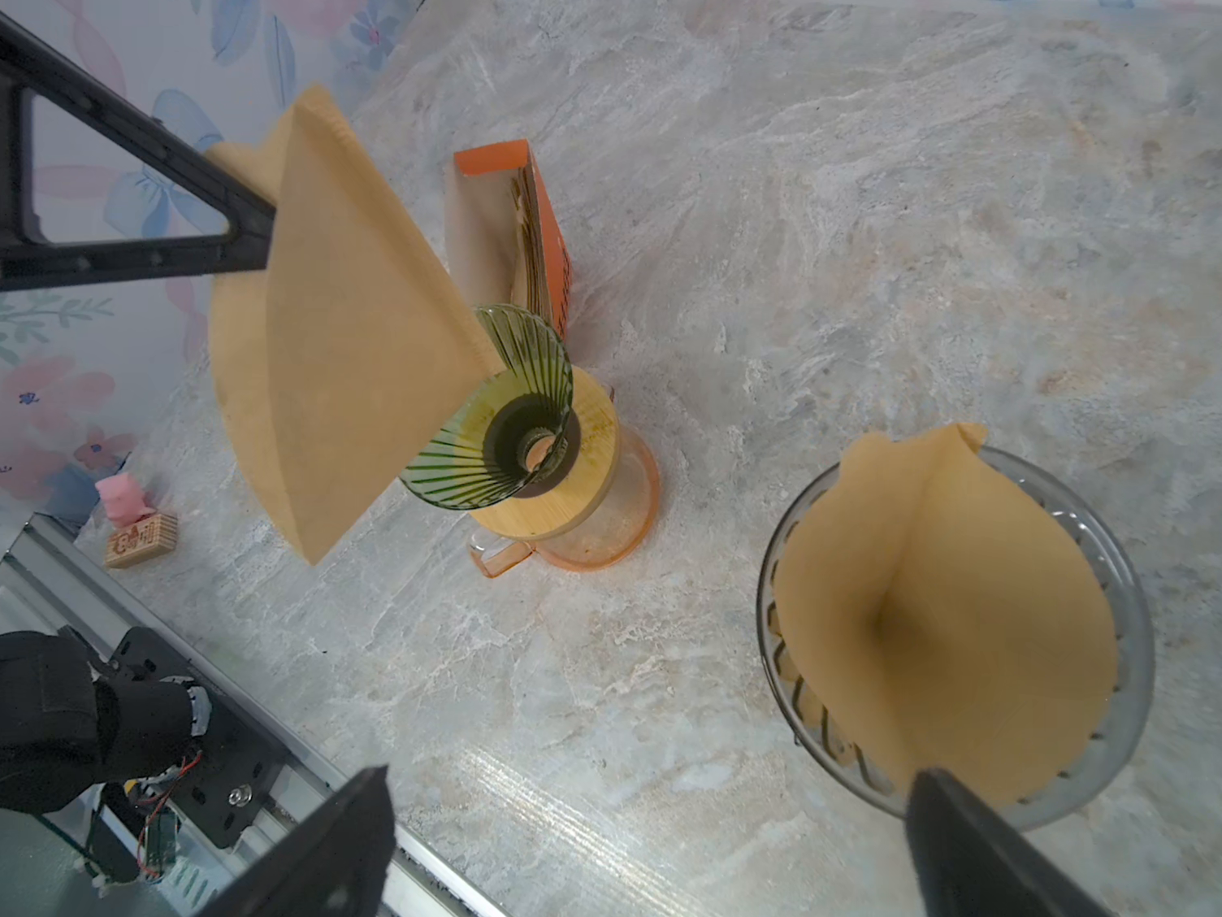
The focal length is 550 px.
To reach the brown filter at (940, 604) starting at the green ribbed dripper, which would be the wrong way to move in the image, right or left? left
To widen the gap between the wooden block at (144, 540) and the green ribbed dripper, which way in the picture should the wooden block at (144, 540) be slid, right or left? left
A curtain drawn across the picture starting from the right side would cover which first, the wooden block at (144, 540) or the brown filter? the brown filter
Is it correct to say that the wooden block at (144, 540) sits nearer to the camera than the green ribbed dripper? no
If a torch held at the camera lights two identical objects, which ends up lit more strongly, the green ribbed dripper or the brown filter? the brown filter
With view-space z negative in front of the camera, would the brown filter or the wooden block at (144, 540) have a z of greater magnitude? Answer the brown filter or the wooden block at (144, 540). the wooden block
